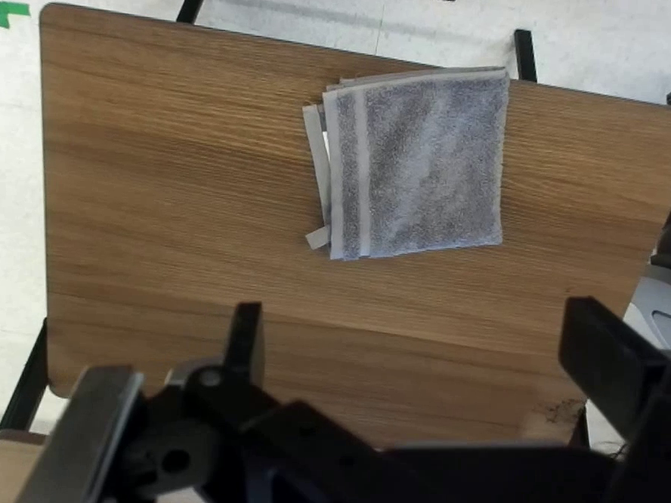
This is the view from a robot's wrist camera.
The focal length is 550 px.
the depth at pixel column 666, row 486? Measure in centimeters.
approximately 7.7 centimeters
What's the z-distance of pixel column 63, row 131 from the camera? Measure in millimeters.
approximately 544 millimeters
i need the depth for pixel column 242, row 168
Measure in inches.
approximately 21.7 inches
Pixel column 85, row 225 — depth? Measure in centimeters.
approximately 58.0 centimeters
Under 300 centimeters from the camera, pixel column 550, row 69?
yes
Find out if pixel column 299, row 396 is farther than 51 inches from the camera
no
